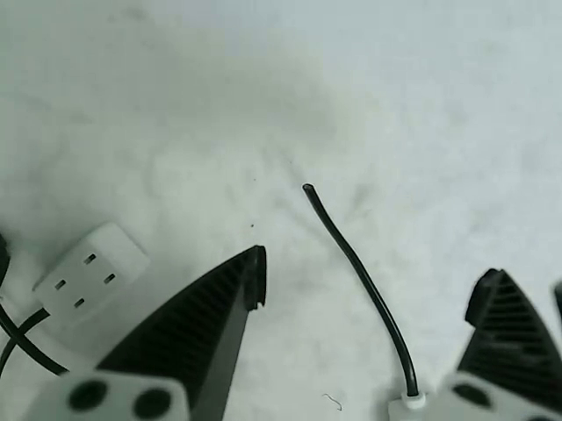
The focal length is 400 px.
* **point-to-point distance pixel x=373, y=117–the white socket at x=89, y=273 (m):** 0.165
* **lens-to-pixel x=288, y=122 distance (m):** 0.185
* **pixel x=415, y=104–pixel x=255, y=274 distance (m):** 0.109
